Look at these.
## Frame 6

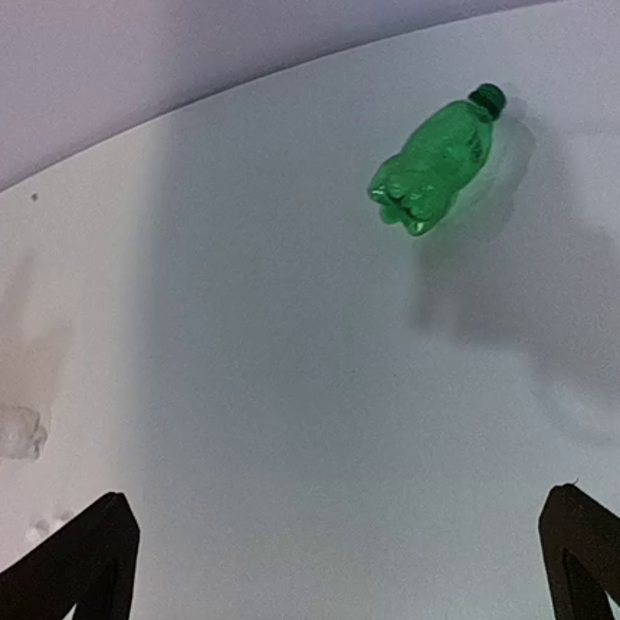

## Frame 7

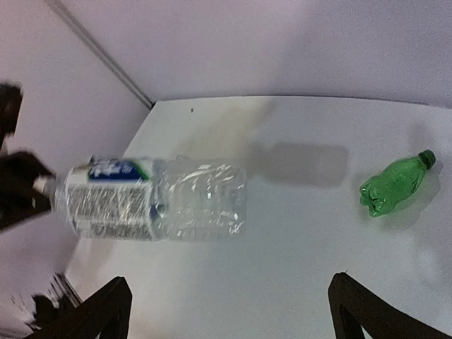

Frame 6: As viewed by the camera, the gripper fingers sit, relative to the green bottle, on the left.
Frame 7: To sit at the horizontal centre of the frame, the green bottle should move left.
